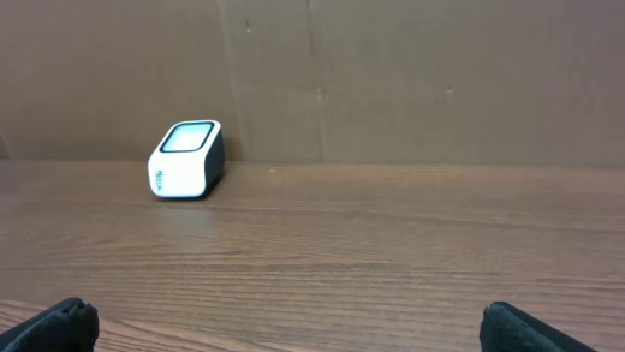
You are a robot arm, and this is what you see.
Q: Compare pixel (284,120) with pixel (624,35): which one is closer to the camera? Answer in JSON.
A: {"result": "pixel (624,35)"}
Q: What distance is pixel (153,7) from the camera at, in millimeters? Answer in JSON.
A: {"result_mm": 623}
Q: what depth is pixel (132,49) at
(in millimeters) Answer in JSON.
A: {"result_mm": 668}
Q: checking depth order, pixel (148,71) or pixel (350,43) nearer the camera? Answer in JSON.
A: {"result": "pixel (350,43)"}
